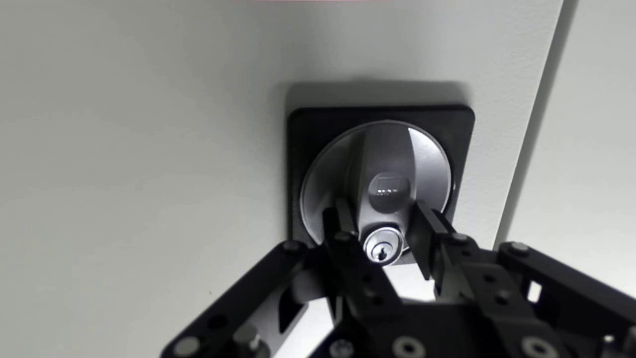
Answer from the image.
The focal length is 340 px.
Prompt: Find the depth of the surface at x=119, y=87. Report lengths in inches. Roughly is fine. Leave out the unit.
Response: 5

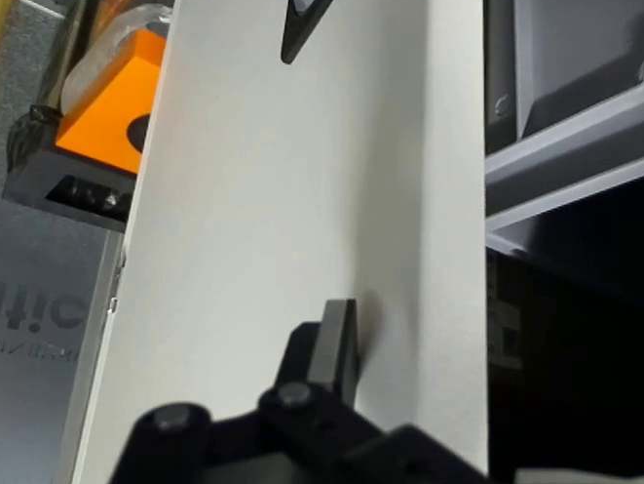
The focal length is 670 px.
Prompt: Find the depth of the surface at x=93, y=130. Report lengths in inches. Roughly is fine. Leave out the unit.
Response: 43

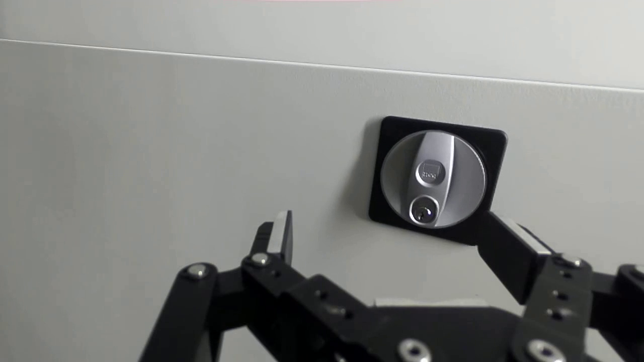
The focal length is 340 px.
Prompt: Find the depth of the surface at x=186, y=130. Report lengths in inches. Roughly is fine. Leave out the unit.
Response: 14

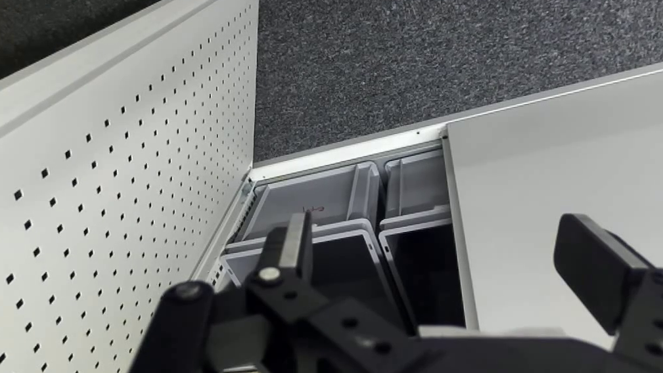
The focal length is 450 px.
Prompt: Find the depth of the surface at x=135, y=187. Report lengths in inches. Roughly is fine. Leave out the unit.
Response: 27

